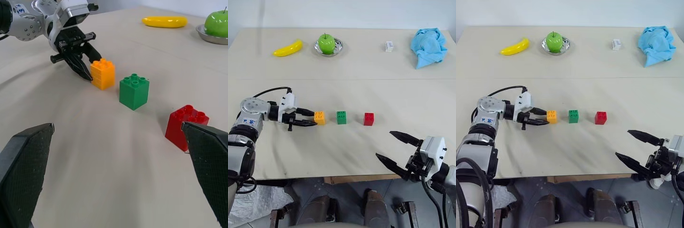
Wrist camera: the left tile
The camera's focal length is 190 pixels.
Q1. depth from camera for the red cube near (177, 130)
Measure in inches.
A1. Approximately 8.7 in.

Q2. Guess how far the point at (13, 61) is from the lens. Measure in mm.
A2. Approximately 438 mm.

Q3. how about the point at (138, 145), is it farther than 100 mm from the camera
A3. yes

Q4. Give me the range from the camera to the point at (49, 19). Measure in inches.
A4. Close to 13.5 in.

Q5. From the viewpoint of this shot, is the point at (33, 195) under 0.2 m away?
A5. yes

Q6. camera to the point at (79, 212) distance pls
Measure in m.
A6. I'd say 0.171 m.

